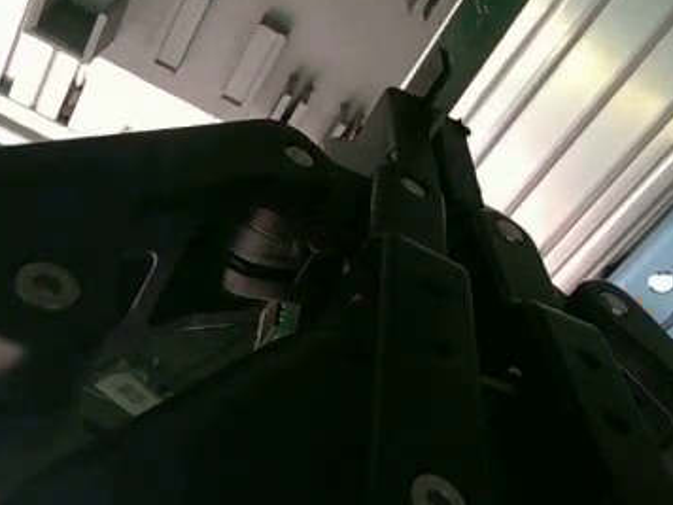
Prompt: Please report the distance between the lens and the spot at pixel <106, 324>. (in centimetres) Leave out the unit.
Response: 7.6

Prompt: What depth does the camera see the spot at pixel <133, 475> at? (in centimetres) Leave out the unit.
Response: 6.6

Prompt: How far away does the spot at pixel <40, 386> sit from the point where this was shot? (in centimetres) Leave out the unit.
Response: 7.4

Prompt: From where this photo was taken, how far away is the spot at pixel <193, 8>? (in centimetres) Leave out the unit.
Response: 41.1

